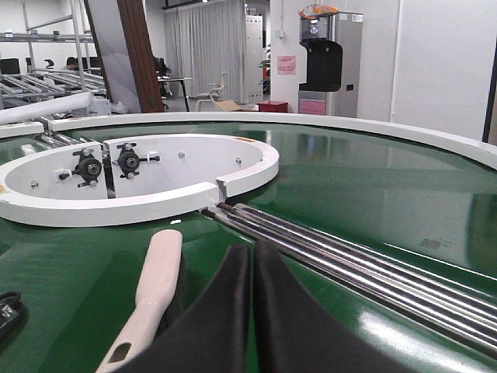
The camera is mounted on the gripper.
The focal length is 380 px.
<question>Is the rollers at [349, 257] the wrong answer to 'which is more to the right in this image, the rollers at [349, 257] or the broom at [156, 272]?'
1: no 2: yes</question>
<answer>1: no</answer>
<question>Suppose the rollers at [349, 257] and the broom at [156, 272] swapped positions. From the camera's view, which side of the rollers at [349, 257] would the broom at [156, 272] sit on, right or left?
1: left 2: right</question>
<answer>2: right</answer>
